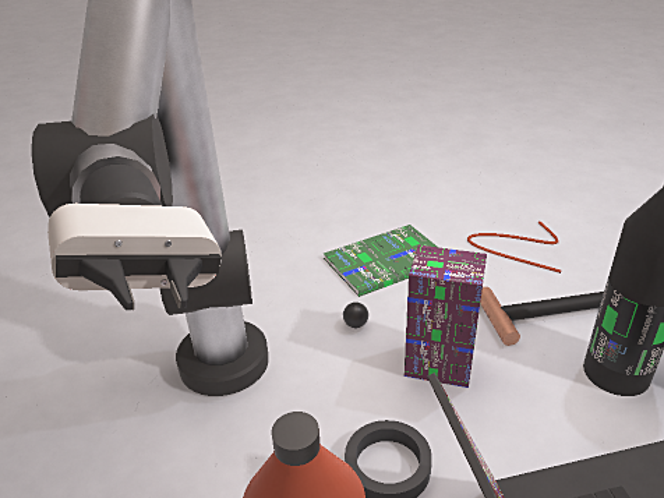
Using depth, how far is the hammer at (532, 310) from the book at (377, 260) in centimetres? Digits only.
27.6
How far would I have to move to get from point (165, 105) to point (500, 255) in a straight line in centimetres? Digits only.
66.3
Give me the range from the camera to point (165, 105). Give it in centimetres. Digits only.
60.8
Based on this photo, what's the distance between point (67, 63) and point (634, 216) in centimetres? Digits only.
199.6
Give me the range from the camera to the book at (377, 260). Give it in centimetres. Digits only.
103.8
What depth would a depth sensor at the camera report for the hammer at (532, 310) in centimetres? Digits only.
89.8
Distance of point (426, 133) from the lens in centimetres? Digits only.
151.1
